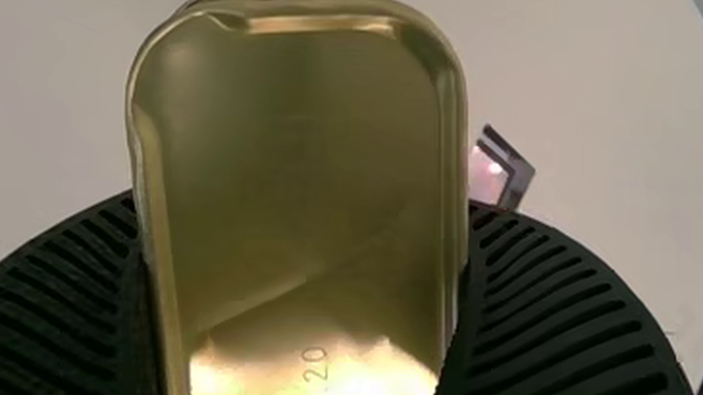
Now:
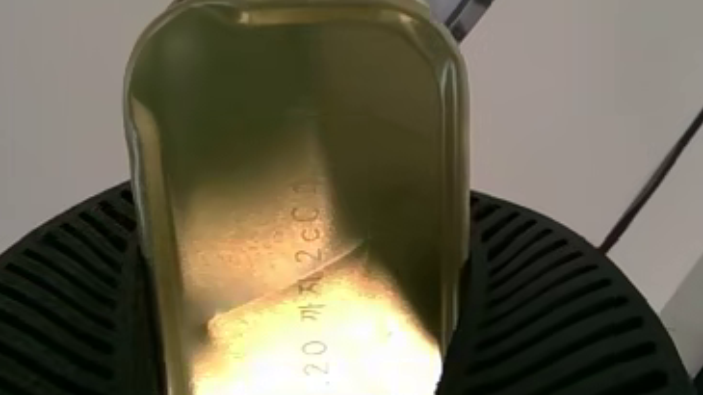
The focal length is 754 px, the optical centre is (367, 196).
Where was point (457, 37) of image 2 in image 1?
hidden
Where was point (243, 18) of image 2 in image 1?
moved
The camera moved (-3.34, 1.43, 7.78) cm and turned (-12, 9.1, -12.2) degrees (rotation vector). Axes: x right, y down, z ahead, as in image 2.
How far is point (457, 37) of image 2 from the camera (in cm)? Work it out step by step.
Same point in image 1: hidden, so can't triangulate
Estimated depth ≈ 41.8 cm
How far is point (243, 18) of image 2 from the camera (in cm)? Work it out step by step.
Same point in image 1: it moved, so can't triangulate
Estimated depth ≈ 9.9 cm
